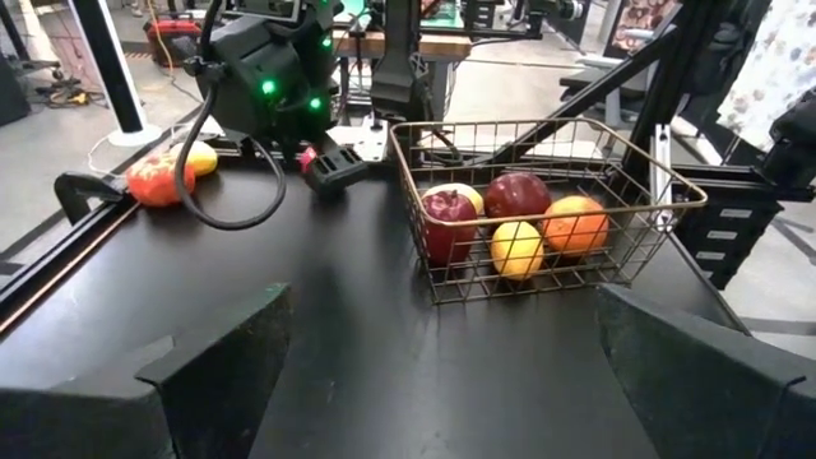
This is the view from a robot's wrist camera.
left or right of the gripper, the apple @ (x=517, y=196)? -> right
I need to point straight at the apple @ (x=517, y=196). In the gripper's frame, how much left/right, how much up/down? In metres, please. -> right 0.114 m, then down 0.071 m
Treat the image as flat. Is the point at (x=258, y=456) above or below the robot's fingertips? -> below
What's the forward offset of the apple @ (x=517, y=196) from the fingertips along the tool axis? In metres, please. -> 0.379 m
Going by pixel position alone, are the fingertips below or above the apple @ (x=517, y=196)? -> below
